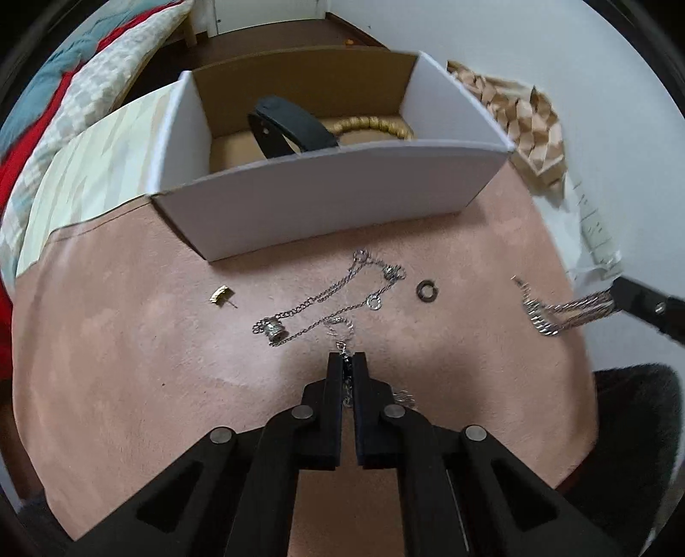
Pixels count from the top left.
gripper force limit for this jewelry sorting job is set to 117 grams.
### From the gold earring seen at (221, 296), how far is the pink worktop seen at (128, 343) (centimeters)?
7.4 cm.

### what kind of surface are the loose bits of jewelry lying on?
they're on a smooth pinkish-brown surface with a rounded edge.

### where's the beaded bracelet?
inside the open box

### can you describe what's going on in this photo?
a black gripper is reaching over a pinkish-brown surface with several small pieces of jewelry on it, including a thin silver chain. an open box sits at the back with a dark band and a gold-colored beaded bracelet inside. at the right, another black tool is holding a thicker silver chain.

### What is the depth value of the surface at (392, 69) (centimeters)?
15.1 cm.

### In three-dimensional space, how far apart are the surface at (269, 373) and the white box seen at (334, 192) (centimeters)?
9.6 cm.

### For the log: distance between the surface at (433, 169) and the surface at (245, 379) (centimeters)?
14.5 cm.

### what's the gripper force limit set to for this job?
it's set to 117 grams.

